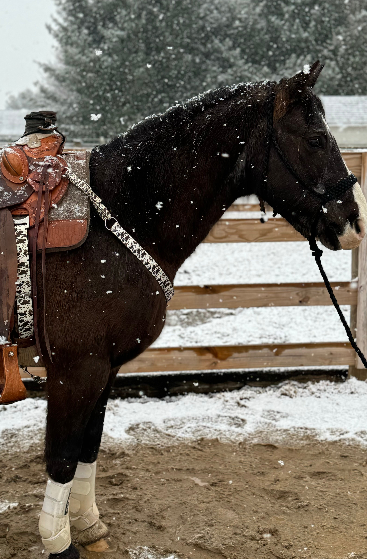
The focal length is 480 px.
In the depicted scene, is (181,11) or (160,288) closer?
(160,288)

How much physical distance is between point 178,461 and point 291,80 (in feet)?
7.72

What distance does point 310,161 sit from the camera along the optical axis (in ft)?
6.28

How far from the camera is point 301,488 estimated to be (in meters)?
2.82

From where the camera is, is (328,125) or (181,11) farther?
(181,11)

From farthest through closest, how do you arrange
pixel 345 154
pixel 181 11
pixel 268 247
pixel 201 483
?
pixel 181 11, pixel 268 247, pixel 345 154, pixel 201 483

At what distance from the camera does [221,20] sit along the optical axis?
27.4 m

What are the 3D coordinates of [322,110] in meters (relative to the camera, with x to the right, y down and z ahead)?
(0.57, -0.69, 1.98)

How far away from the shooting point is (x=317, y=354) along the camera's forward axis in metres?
4.09

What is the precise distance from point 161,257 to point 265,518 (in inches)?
59.3

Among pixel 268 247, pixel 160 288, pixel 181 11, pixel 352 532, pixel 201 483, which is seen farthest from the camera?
pixel 181 11

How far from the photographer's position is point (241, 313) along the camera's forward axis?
6.09m

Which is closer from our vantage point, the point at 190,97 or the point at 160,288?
the point at 160,288

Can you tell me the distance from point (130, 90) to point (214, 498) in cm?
2458

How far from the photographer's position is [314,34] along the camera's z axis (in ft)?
90.6

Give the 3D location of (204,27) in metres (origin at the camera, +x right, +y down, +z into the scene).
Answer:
(1.20, -14.25, 27.06)

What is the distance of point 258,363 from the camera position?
405cm

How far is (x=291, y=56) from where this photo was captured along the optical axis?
87.1 ft

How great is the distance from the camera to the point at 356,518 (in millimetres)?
2558

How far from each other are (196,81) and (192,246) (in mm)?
26788

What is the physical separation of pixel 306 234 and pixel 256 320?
12.4ft

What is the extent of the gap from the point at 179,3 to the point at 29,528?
28.9m

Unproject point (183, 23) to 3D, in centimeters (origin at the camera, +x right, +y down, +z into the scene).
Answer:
(-3, -1401, 2609)
